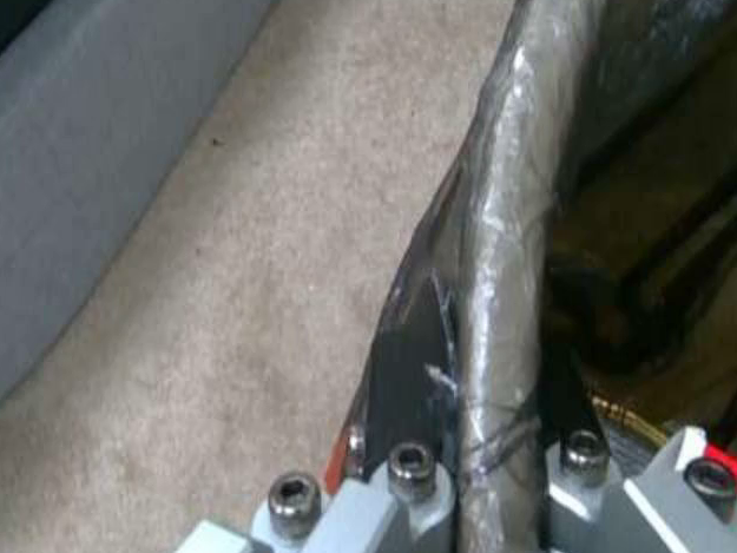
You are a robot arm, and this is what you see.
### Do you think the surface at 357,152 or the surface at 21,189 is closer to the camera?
the surface at 21,189

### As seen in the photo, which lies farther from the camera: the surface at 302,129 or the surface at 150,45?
the surface at 302,129

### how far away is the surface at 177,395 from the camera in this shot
0.564 m

